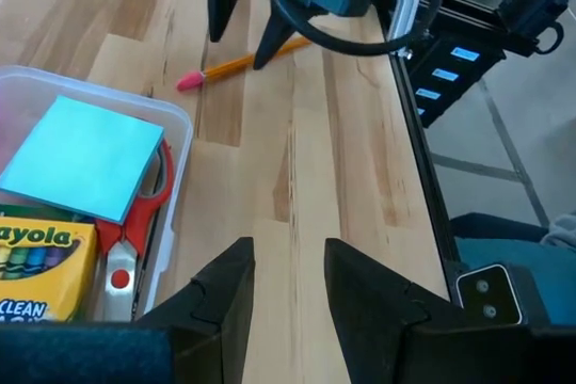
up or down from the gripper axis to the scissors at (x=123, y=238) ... down
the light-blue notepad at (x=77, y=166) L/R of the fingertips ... left
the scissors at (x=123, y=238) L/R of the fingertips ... left
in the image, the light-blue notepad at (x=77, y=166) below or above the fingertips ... above
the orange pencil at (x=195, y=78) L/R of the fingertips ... left
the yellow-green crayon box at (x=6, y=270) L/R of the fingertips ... left
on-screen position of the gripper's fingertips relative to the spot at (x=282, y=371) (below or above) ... above
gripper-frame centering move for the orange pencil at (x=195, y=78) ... left: 7.2 centimetres and up: 4.8 centimetres
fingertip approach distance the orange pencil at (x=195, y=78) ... 22.7 centimetres
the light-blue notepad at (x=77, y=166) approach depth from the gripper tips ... 10.6 centimetres
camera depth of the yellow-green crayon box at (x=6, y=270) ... 16.6 centimetres
